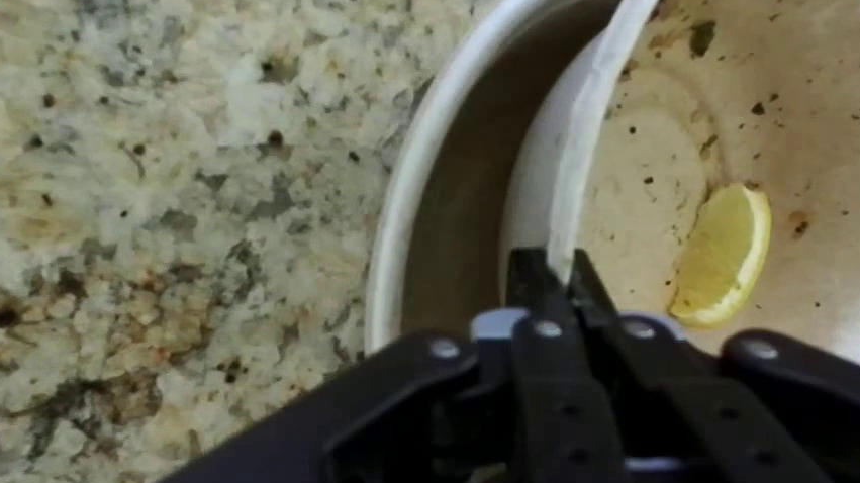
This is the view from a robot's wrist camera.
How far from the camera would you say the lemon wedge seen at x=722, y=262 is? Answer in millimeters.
around 275 mm
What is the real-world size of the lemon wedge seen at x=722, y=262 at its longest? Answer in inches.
around 2.2 in
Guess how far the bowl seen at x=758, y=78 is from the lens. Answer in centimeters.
around 26.8 cm
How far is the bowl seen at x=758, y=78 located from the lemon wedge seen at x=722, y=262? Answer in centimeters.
around 6.8 cm
